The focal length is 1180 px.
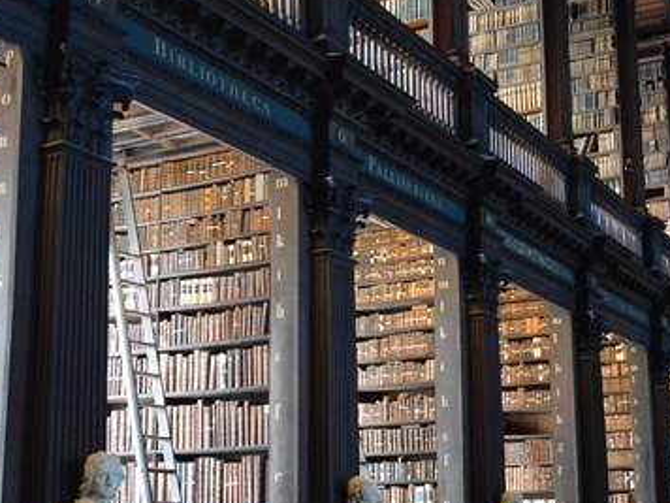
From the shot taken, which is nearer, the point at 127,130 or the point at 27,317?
the point at 27,317

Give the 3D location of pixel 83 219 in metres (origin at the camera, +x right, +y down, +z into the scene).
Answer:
(-1.10, -0.14, 5.16)

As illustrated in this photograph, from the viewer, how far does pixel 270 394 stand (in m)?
6.73

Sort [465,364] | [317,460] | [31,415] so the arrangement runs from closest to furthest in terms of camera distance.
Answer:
[31,415] < [317,460] < [465,364]

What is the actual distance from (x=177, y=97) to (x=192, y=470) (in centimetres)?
240

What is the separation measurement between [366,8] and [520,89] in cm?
400

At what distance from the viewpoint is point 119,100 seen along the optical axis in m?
5.46

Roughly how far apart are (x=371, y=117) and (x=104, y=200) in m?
2.57

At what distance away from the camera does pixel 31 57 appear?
5.14m

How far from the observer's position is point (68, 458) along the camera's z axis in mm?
4887

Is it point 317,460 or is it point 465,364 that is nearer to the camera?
point 317,460

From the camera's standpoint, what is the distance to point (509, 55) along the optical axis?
11.2 meters

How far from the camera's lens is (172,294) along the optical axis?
24.3 ft

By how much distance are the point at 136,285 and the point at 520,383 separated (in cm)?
461

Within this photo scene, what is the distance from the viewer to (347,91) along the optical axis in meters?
7.09

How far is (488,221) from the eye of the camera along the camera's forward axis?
887 cm

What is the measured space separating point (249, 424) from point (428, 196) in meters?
2.21

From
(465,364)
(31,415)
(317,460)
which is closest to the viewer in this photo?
(31,415)

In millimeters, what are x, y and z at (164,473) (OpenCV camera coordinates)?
(-1037, 1352, 7101)

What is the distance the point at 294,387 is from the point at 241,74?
1.75m

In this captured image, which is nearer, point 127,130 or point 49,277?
point 49,277

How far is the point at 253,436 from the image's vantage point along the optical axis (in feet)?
22.6

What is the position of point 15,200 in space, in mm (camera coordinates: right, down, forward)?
(-1340, -212, 4956)
